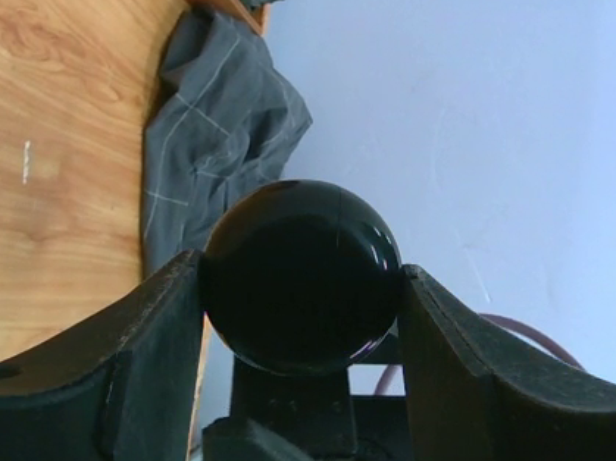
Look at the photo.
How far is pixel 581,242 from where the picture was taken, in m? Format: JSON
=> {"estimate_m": 0.725}
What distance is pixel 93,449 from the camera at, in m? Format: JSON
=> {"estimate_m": 0.073}
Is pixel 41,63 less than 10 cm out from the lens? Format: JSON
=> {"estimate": false}
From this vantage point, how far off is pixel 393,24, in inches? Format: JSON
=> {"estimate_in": 31.3}
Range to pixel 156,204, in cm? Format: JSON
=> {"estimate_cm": 49.4}
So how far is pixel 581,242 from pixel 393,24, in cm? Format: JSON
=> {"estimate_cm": 38.6}
